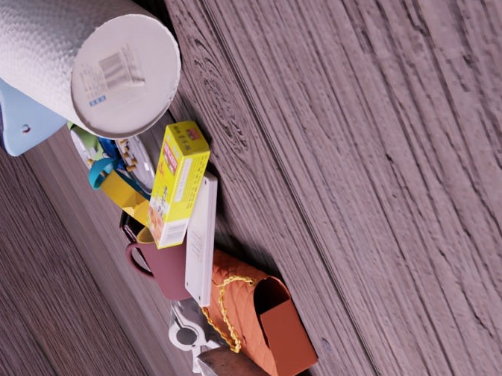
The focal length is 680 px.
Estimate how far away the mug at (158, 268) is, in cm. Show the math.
Edge pixels: (132, 241), (191, 297)
Real size across the view ≈ 9.9 cm
Size in the image = √((191 - 132)² + (297 - 241)²) = 81 px
Distance = focal length × real size / size in the image = 680 × 9.9 / 81 = 83.1 cm
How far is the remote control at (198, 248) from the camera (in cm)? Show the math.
Edge pixels: (206, 173), (198, 305)
Real size across the view ≈ 13.4 cm
Size in the image = √((206 - 198)² + (305 - 173)²) = 132 px
Distance = focal length × real size / size in the image = 680 × 13.4 / 132 = 69.0 cm
